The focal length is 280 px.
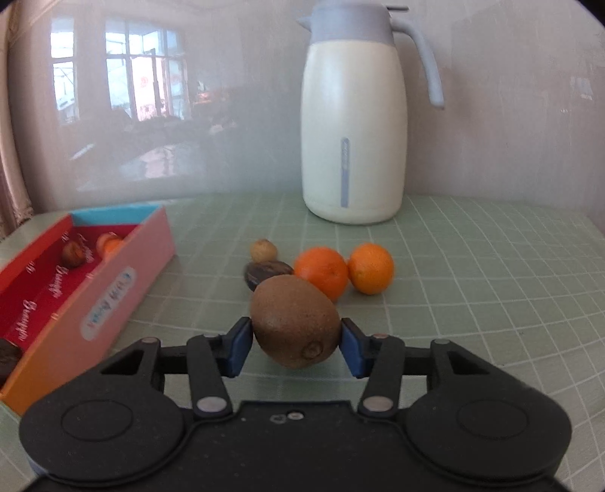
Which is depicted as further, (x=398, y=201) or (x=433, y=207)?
(x=433, y=207)

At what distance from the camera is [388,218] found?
32.3 centimetres

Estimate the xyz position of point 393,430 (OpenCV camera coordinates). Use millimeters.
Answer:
(20, 36, 48)

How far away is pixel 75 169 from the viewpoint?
457 mm

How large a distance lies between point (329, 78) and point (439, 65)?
20.6 centimetres

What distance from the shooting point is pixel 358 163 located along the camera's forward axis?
278 millimetres

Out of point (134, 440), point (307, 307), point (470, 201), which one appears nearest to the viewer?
point (134, 440)

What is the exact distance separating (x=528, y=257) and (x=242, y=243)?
33.1cm

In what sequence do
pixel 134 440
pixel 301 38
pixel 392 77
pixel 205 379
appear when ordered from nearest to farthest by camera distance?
pixel 134 440, pixel 205 379, pixel 392 77, pixel 301 38

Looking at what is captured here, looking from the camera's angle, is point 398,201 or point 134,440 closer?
point 134,440

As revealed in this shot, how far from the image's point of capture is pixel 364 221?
0.31m

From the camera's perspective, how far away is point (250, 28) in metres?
0.31

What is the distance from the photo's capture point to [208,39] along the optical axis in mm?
320

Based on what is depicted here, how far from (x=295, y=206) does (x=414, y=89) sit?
249mm

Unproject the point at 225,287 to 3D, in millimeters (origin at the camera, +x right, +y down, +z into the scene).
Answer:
(-62, 25, 239)

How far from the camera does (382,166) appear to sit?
282mm

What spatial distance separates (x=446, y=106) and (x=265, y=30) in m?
0.29

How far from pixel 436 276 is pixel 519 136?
1.120ft

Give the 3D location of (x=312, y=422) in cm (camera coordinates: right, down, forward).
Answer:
(0.3, 3.5, 5.2)

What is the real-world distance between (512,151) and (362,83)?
0.31 meters

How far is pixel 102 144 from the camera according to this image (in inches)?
16.74

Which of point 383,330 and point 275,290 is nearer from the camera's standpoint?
point 275,290

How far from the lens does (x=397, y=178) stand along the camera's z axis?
0.30 m
